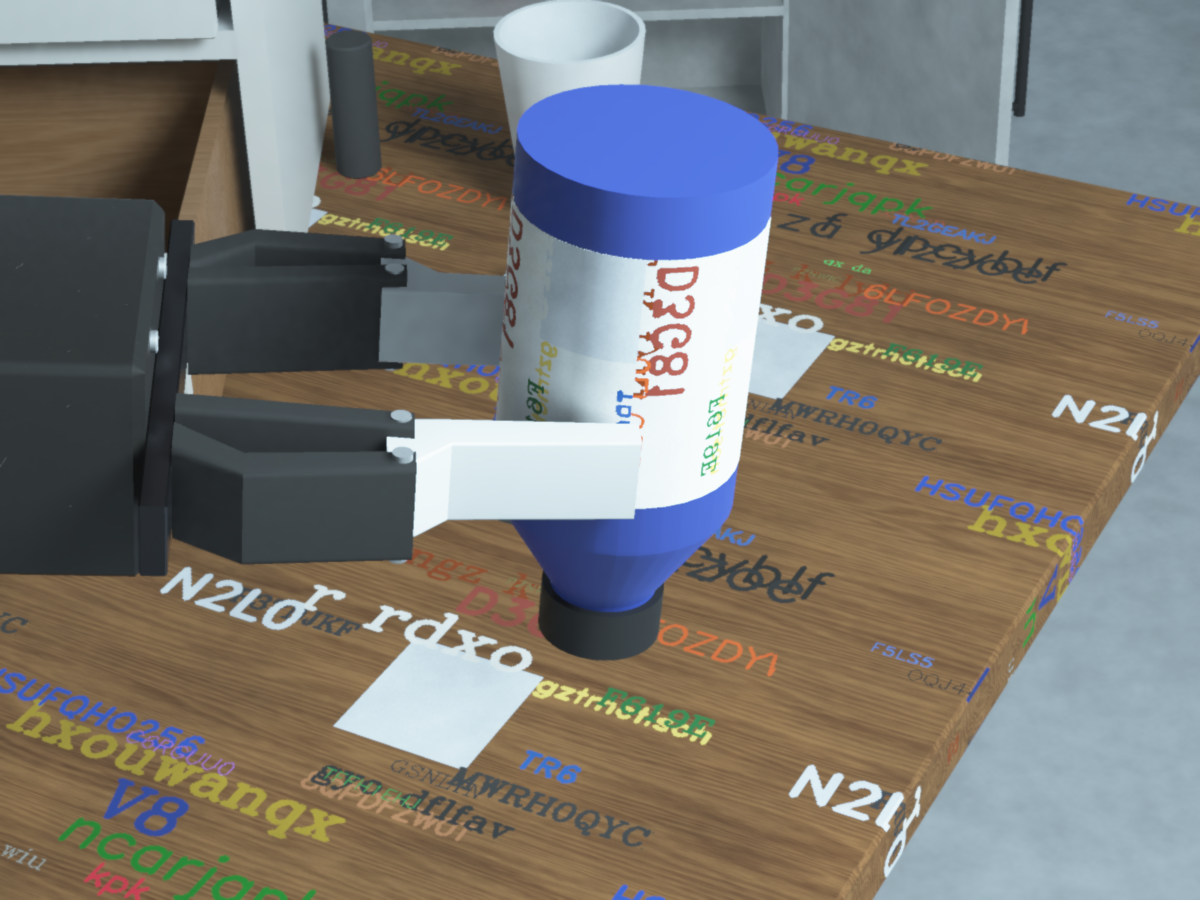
[request] Ranking the cylinder located at (353, 104) and the bottle located at (634, 330) by distance from the camera, which comes out farther?
[reply] The cylinder.
[request] Which is closer: the point at (701, 762), the point at (376, 245)?
[reply] The point at (376, 245).
[request] In this image, which is closer: the point at (8, 78) or the point at (399, 594)?
[reply] The point at (399, 594).
[request] Of the point at (1137, 191) and the point at (74, 56), which is a longer way from the camera?
[reply] The point at (1137, 191).
[request] Checking: how far is the point at (897, 208) from my camera right now?
[reply] 1.41 metres.
[request] How much distance lies between the bottle located at (634, 330) and the cylinder located at (353, 104), point to point?
[reply] 0.89 metres.
[request] Distance, the point at (8, 78) to the point at (376, 245)?
[reply] 0.74 metres.
